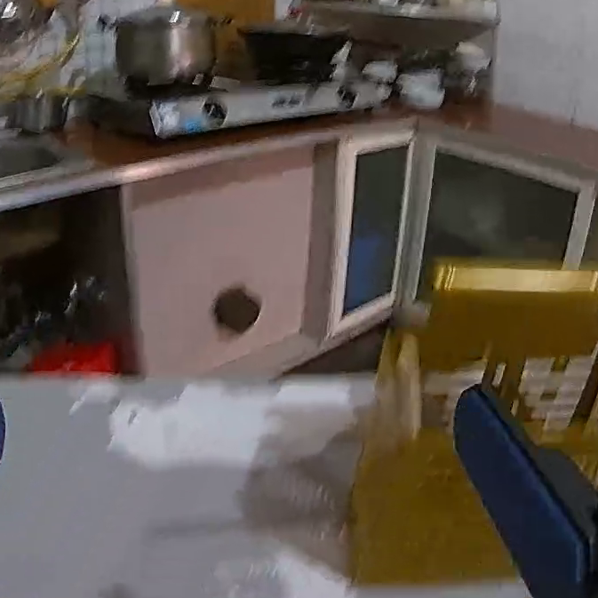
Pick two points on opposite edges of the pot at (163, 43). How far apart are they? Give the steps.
Real size ≈ 26.1 cm
Edges: (115, 60), (220, 21)
Size in pixels = √((220 − 115)² + (60 − 21)²) = 112 px
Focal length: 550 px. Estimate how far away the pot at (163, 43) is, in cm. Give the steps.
Depth = focal length × real size / size in pixels = 550 × 26.1 / 112 = 128.2 cm
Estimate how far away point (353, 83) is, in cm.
140.2
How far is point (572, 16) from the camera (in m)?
1.464
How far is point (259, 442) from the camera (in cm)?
35.8
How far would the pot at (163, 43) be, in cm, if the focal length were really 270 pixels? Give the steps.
Depth = focal length × real size / size in pixels = 270 × 26.1 / 112 = 62.9 cm
